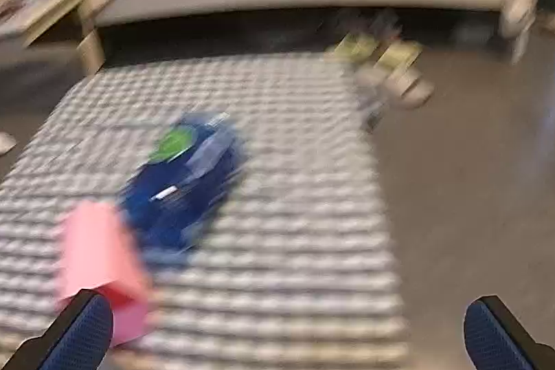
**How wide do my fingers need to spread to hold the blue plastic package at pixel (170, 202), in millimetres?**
Around 65 mm, I'd say.

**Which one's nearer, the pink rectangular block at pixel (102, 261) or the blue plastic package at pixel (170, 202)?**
The closer one is the pink rectangular block.

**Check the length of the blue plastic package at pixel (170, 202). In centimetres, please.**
It comes to about 12.5 cm.

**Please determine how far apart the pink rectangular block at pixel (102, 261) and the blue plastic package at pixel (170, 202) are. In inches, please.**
The distance is about 2.7 in.

